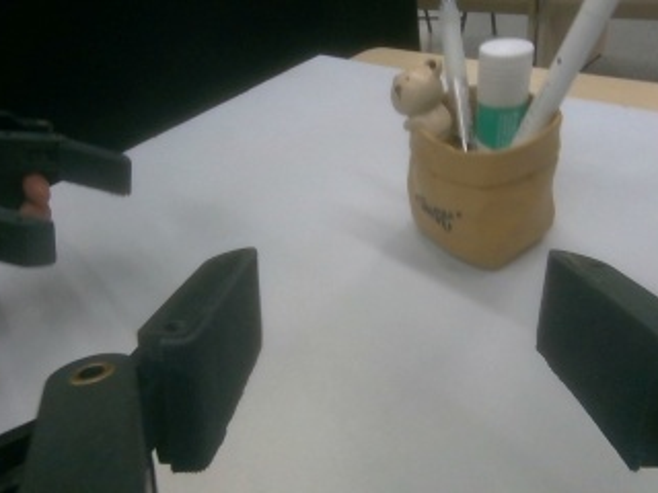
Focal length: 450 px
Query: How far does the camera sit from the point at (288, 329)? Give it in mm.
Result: That's 251 mm.
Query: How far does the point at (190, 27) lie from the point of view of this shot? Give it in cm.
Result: Somewhere near 101.6 cm.
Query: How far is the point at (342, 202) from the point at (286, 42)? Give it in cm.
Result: Looks like 96.6 cm.
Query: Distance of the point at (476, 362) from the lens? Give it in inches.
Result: I'd estimate 8.2 in.
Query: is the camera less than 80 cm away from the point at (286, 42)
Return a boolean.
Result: false
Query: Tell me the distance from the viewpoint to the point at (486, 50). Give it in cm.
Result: I'd say 21.1 cm.
